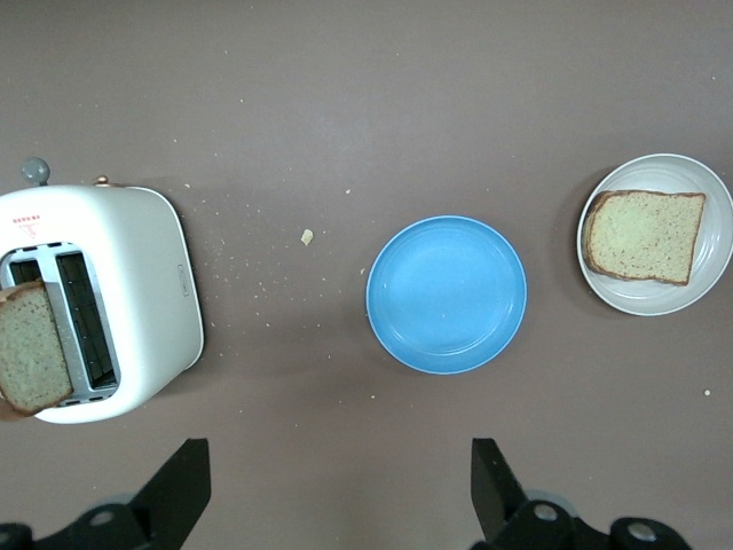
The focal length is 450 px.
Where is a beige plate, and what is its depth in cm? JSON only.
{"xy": [657, 301], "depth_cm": 56.5}
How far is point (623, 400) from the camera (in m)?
0.599
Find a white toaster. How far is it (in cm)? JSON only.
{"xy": [138, 288], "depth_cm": 41.7}
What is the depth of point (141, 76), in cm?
52.1
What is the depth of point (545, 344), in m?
0.584
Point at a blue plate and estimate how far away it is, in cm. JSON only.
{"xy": [447, 295], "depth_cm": 56.7}
